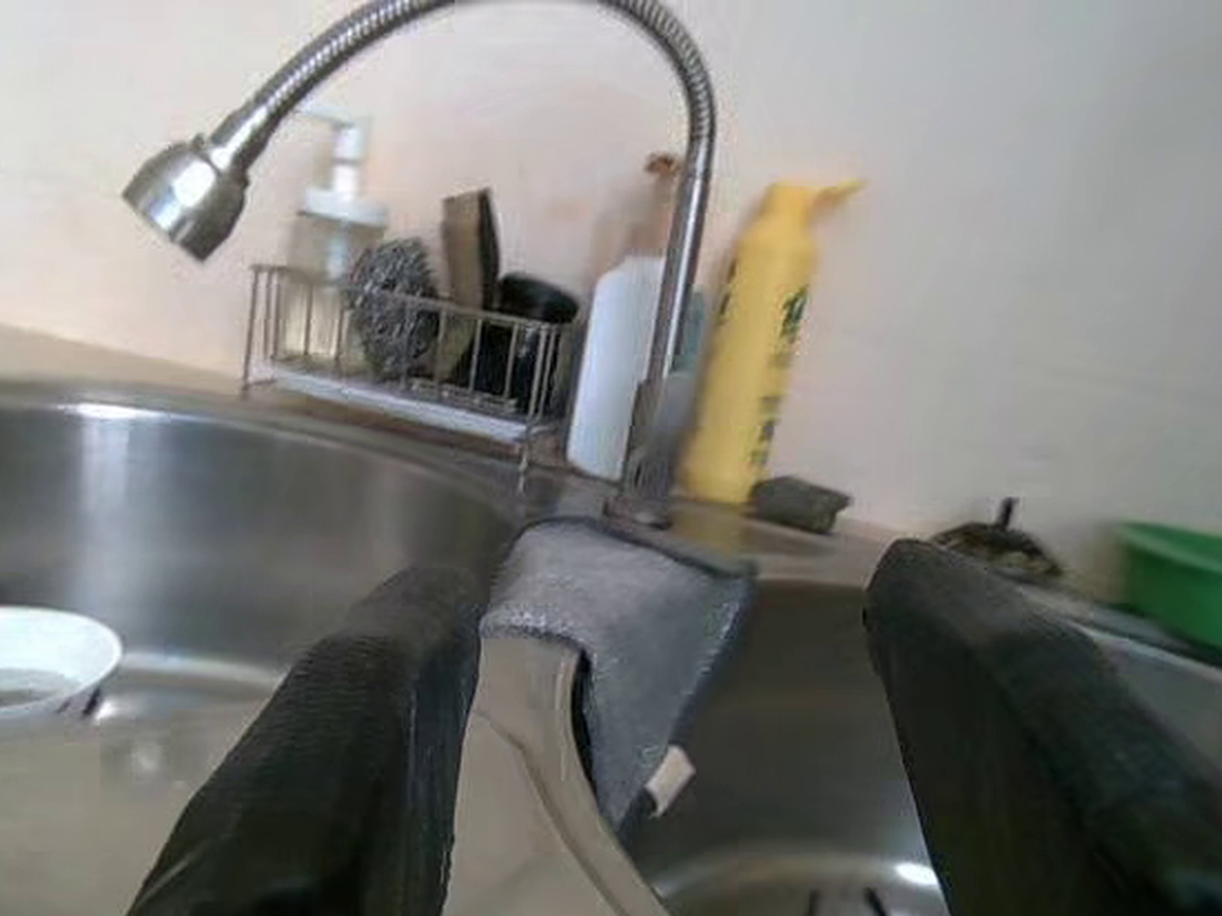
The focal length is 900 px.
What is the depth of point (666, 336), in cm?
46.6
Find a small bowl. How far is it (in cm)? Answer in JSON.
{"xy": [3, 664], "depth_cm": 48.1}
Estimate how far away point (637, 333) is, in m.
0.52
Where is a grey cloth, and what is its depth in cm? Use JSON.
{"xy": [653, 608], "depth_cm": 37.7}
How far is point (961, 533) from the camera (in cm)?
53.1
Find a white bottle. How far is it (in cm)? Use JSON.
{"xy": [338, 220], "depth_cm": 56.8}
